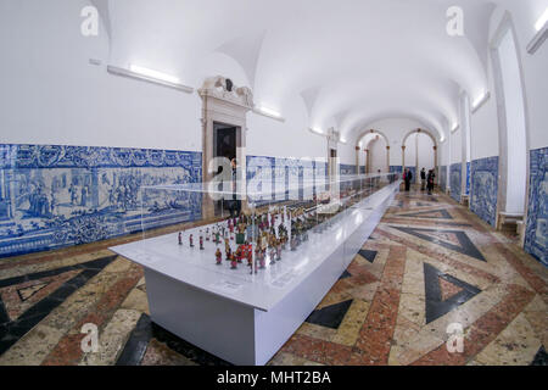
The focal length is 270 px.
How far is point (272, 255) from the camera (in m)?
1.893
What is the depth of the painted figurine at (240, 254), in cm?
190.5
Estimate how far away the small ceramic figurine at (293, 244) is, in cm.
218.9
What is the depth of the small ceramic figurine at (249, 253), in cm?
180.8
